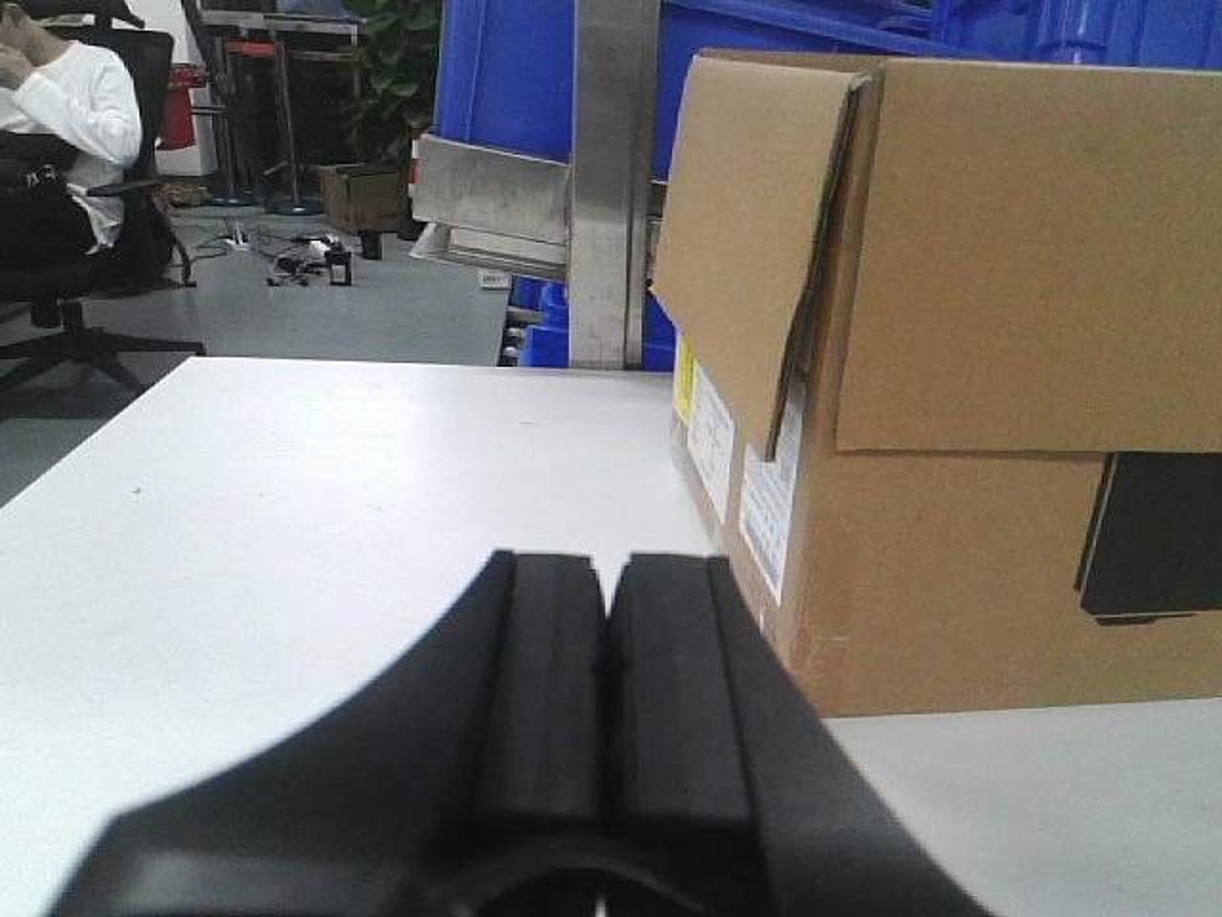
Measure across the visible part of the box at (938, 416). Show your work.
Actual size ≈ 23.1 cm
Endpoints: (938, 62), (938, 709)
Apparent size = 709 − 62 = 647 px
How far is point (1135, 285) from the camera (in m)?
0.30
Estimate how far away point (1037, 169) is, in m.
0.29
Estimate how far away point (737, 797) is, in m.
0.07
